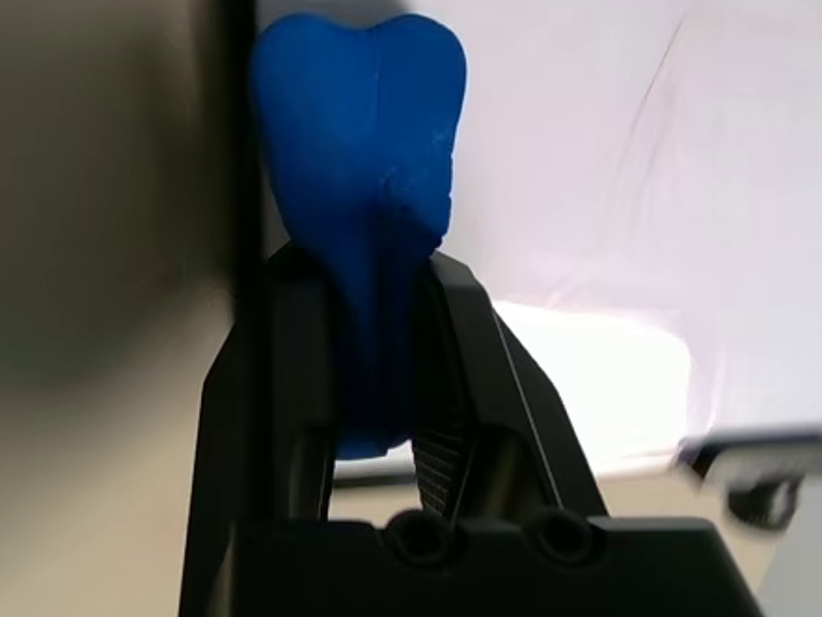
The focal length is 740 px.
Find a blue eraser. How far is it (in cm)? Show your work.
Location: (358, 172)
Opposite edges: (358, 28), (358, 455)
Apparent span = 455 - 28 = 427 px
True span: about 6.8 cm
Distance from the camera = focal length * true span / apparent span = 740 * 6.8 / 427 = 11.8 cm
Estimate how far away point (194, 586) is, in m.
0.070
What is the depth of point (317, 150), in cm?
11.8
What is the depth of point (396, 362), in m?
0.115
